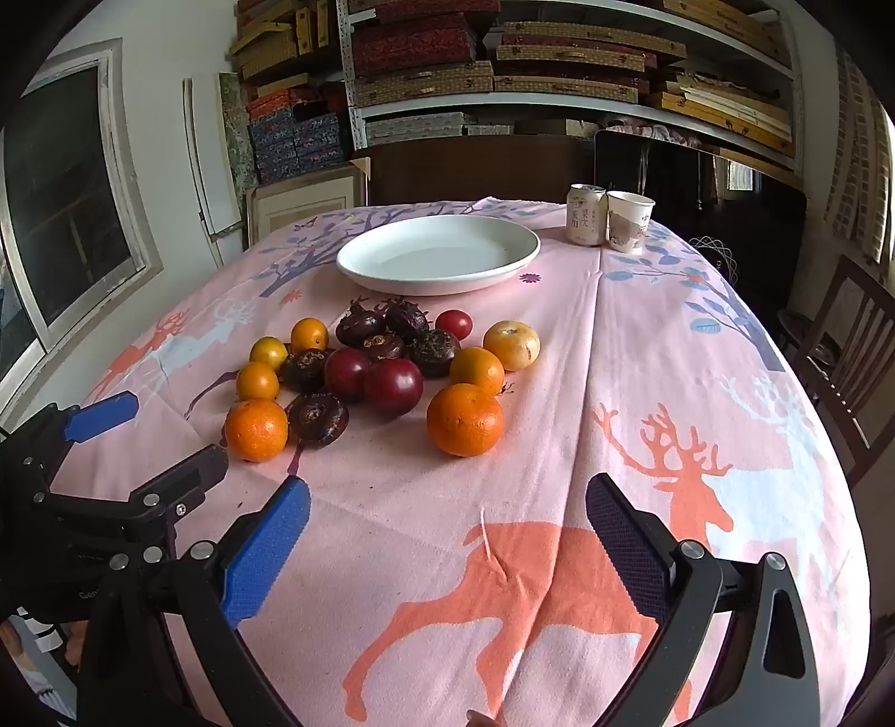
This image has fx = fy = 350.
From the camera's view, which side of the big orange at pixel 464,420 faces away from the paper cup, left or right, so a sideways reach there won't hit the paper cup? left
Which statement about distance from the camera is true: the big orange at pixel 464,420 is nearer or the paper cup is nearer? the big orange is nearer
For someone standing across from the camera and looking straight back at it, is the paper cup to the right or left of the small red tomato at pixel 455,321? left
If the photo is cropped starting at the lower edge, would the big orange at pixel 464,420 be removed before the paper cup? yes
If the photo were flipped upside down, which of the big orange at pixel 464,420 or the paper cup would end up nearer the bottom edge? the paper cup
